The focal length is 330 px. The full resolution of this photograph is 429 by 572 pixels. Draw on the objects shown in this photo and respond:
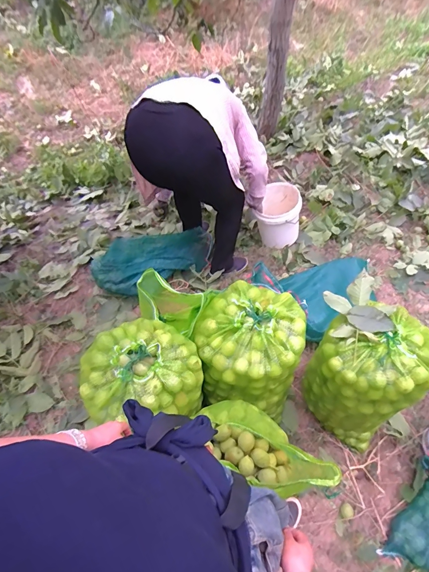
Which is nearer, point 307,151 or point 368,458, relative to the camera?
point 368,458

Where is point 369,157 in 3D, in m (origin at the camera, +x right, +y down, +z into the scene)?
(1.131, -0.899, 2.502)

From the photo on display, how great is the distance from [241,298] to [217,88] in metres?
1.00

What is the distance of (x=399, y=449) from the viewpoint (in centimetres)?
122.7

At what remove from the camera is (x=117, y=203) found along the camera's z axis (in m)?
2.60

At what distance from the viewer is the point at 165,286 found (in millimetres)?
1098

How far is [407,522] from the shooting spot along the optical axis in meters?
1.05

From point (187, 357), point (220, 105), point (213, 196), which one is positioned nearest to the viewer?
point (187, 357)

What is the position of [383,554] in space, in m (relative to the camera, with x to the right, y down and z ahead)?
(0.616, 0.985, 1.016)

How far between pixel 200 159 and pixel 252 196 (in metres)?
0.37

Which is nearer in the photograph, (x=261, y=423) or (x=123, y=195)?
(x=261, y=423)

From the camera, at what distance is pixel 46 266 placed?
1.93m

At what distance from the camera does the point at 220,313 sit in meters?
1.03

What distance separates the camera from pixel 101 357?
2.982 ft

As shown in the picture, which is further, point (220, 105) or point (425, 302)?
point (425, 302)

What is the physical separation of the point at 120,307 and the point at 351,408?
1250 millimetres

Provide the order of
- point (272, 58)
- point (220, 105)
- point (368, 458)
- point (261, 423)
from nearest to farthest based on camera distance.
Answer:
point (261, 423) < point (368, 458) < point (220, 105) < point (272, 58)

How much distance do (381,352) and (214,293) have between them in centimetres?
53.6

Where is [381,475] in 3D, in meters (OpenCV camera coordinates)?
(0.679, 0.772, 1.182)

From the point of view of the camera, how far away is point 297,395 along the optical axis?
4.515ft

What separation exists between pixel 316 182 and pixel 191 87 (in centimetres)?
114.6

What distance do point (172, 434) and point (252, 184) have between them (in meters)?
1.44

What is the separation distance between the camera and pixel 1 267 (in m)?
2.15
